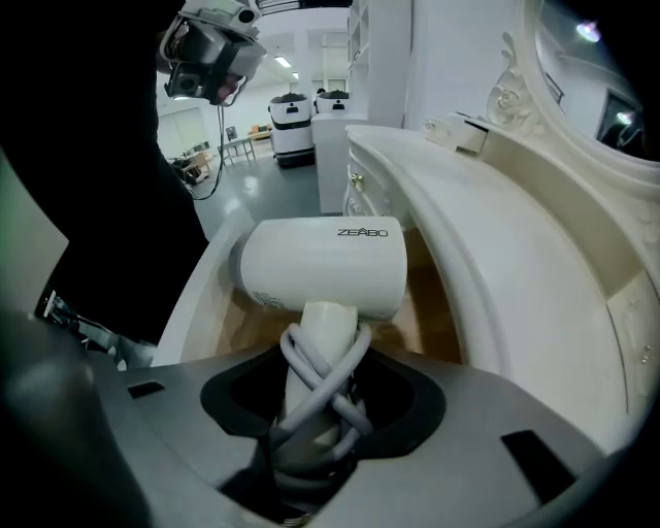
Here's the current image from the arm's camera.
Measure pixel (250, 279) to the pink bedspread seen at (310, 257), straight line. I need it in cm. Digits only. not in the image
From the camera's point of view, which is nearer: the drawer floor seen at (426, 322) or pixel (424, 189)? pixel (424, 189)
